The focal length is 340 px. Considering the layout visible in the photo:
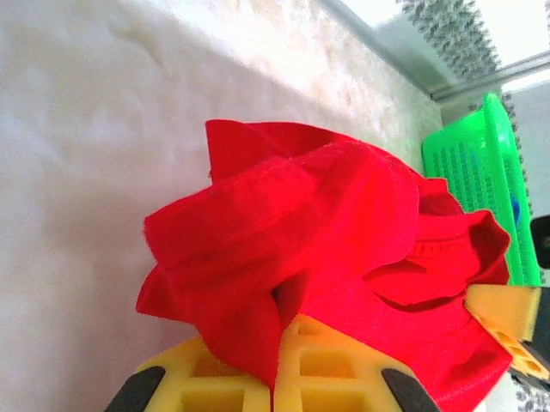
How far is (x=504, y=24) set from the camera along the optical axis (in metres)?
0.47

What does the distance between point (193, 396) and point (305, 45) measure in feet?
0.97

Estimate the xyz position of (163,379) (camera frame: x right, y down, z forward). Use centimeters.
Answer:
(-1.9, 3.1, 6.0)

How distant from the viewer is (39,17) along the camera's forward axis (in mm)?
139

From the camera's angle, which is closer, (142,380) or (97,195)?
(142,380)

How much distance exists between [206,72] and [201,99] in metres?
0.02

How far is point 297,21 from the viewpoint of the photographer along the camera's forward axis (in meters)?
0.29

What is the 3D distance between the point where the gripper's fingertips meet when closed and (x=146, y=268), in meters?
0.09

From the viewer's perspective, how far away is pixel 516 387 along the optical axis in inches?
23.49

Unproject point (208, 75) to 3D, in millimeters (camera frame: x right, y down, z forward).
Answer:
(-37, -81, 205)

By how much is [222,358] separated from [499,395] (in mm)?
762

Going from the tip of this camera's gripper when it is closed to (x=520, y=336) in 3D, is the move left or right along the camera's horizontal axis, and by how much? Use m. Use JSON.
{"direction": "right", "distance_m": 0.142}

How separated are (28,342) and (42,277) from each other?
23 millimetres

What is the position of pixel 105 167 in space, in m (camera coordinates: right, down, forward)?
(-0.074, -0.018, 0.151)

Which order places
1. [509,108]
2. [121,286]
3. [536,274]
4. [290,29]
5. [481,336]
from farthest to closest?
[509,108], [536,274], [290,29], [481,336], [121,286]

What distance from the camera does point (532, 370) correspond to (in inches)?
8.03

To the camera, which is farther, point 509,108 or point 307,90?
point 509,108

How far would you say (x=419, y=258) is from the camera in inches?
7.41

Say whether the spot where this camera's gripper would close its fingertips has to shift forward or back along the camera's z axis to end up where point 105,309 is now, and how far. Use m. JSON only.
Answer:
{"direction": "forward", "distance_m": 0.049}

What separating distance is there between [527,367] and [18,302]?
27.1 centimetres

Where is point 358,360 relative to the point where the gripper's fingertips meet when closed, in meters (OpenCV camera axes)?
(0.017, -0.004, -0.027)

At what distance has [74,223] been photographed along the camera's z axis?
13.8 cm

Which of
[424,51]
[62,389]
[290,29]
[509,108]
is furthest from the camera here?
[509,108]

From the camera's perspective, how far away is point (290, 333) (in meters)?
0.08

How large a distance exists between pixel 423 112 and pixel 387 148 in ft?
0.61

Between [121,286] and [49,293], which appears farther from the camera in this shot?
[121,286]

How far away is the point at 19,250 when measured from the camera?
123 millimetres
